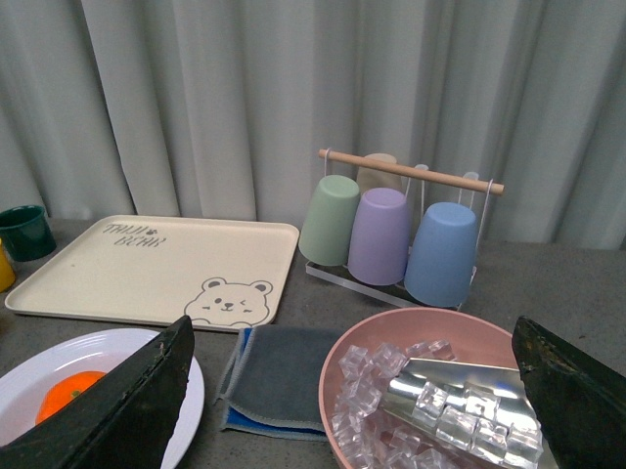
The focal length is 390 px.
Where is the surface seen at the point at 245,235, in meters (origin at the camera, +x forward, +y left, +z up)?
(0.701, 0.123, 0.006)

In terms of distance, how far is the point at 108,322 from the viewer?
0.517 m

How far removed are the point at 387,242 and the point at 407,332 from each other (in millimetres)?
117

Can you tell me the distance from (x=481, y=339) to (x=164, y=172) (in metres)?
0.572

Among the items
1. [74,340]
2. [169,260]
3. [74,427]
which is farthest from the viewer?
[169,260]

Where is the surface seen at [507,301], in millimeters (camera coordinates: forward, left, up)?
(549, -274, -88)

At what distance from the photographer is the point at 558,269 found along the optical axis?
618 millimetres

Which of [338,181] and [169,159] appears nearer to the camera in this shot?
[338,181]

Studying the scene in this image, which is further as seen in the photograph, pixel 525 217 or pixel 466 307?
pixel 525 217

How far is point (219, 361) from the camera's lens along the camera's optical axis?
1.497 feet

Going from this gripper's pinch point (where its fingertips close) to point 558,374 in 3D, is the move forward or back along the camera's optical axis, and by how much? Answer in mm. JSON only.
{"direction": "back", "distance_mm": 17}

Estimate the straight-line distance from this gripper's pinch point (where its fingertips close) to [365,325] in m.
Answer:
0.274

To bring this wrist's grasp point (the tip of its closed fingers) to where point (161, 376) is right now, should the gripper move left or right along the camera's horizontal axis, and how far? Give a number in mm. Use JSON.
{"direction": "left", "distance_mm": 40}

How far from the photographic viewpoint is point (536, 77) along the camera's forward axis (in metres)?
0.596

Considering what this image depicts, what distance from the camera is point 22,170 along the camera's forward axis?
71.3 cm

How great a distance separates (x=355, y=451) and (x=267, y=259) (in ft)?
1.259

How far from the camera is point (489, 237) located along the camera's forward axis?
73.7 centimetres

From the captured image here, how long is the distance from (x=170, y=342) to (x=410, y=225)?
0.415 meters

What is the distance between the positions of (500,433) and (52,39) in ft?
2.423

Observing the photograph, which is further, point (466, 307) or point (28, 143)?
point (28, 143)

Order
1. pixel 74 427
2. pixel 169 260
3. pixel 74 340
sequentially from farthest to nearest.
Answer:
pixel 169 260 > pixel 74 340 > pixel 74 427

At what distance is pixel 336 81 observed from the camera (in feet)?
1.911

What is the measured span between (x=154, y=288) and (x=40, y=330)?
148 mm

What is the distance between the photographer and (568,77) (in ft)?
1.857

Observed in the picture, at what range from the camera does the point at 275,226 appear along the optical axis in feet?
2.375

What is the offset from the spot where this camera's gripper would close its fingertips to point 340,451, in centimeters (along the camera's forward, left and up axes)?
(16.4, -1.1, -12.3)

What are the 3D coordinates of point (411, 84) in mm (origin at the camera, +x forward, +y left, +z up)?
(574, -145, 229)
